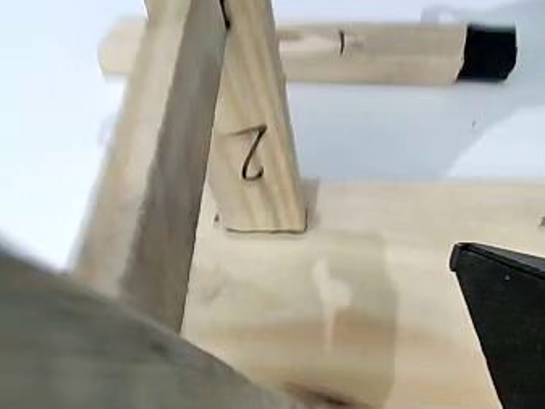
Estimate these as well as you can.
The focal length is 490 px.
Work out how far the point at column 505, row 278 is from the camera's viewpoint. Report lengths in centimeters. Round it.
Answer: About 9cm
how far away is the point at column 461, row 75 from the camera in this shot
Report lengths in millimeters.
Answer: About 287mm
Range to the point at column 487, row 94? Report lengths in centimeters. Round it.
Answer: About 29cm
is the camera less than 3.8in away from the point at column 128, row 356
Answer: Yes
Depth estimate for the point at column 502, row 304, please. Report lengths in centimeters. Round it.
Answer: About 9cm
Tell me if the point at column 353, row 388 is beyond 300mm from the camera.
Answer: No
